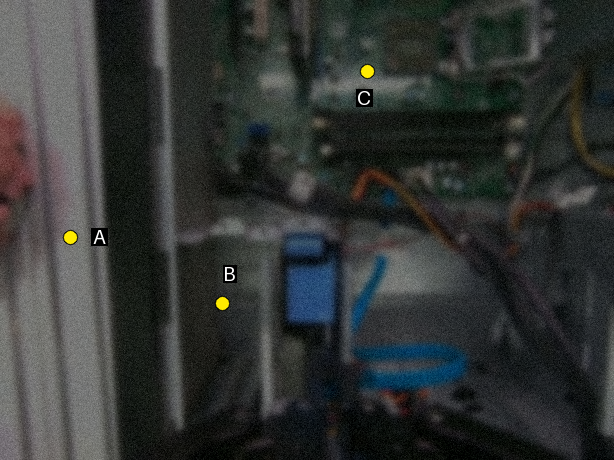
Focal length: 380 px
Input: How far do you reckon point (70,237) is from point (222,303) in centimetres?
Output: 14.8 centimetres.
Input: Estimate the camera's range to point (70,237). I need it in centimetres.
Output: 33.6 centimetres.
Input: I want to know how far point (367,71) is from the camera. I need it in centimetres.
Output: 29.9 centimetres.
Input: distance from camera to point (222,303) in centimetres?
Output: 33.2 centimetres.
